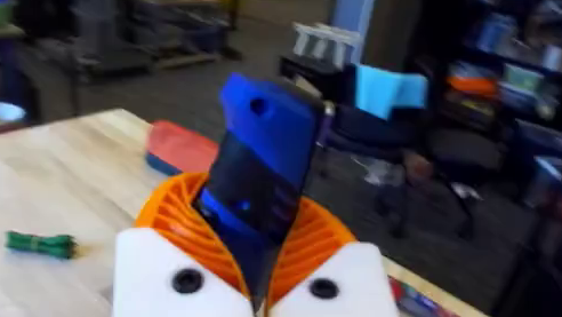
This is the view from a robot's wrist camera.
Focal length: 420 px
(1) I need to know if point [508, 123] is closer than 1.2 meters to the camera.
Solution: no
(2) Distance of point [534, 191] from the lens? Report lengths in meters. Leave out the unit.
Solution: 2.95
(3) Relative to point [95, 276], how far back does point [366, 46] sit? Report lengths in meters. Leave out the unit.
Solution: 2.97
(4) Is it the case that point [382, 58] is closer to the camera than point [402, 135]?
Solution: no
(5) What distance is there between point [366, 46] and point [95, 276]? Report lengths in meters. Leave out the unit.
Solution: 3.31
